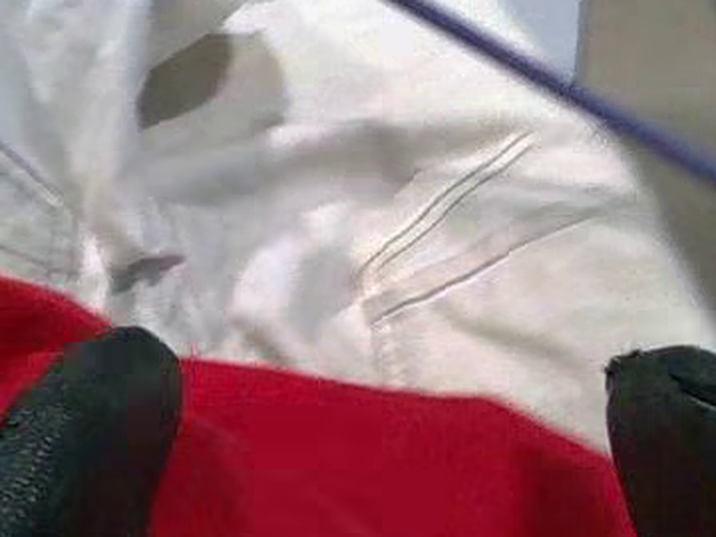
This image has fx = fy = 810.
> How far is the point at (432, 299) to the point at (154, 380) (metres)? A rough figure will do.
about 0.16 m
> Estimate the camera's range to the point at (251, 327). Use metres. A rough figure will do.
about 0.24 m
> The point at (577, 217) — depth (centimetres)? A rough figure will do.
about 24 cm
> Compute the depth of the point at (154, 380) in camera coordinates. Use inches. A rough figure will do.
about 4 in
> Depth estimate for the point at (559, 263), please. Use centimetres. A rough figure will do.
about 23 cm
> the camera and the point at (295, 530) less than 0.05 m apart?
no
